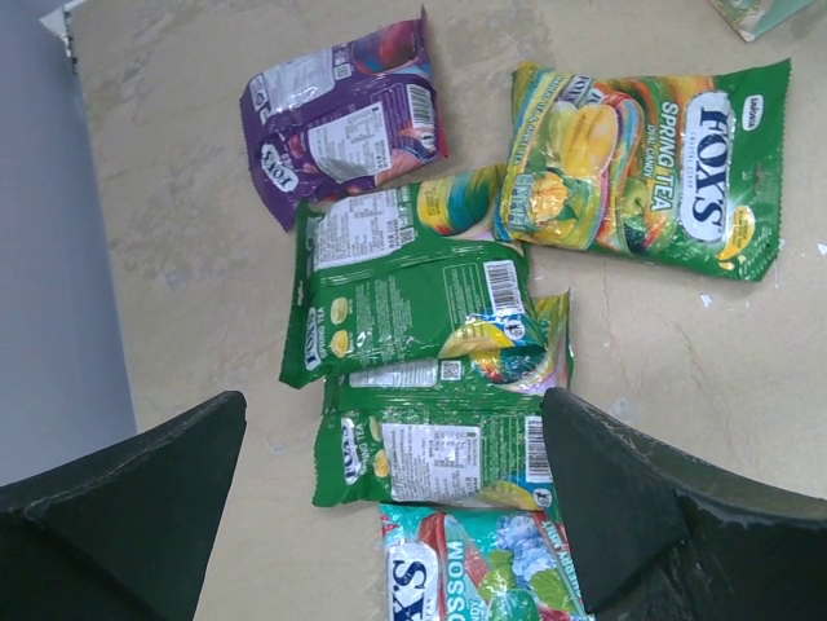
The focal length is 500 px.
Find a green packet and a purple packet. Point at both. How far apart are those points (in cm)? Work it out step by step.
Green packet: at (650, 168), depth ≈ 29.6 cm
Purple packet: at (340, 119), depth ≈ 35.7 cm
Difference in the image plane ≈ 20.0 cm
Depth difference = 35.7 − 29.6 = 6.1 cm
Straight-line distance = √(difference in the image plane² + depth difference²) = √(20.0² + 6.1²) = 20.9 cm
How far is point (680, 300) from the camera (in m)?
0.308
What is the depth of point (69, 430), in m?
0.367
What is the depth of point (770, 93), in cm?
29.9
